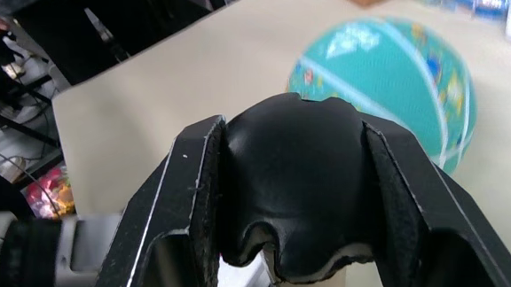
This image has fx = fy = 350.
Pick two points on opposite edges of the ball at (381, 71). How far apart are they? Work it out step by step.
True size ≈ 15.2 cm
Endpoints: (318, 39), (475, 120)
Apparent size = √((475 − 318)² + (120 − 39)²) = 177 px
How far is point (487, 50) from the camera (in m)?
0.46
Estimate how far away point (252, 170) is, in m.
0.07
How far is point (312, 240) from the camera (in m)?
0.07
